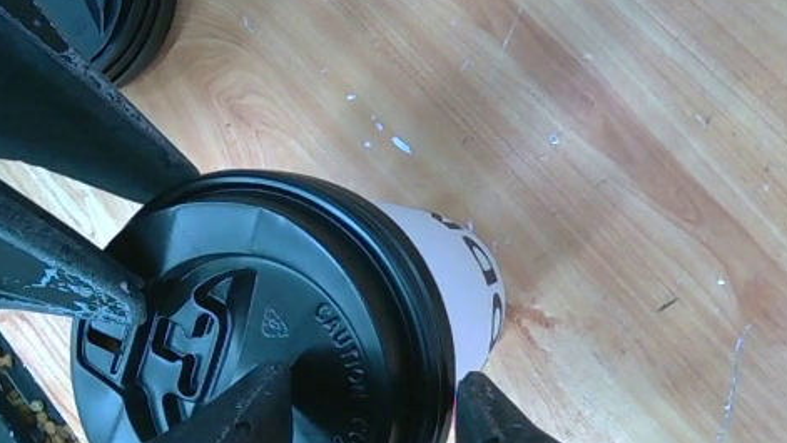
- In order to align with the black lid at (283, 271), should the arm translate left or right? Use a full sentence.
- Measured against the claw, the black lid at (283, 271) lies left.
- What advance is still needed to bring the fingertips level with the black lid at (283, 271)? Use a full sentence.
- Counting only the direction the gripper points, the black lid at (283, 271) is ahead of the jaw tips by 14 mm.
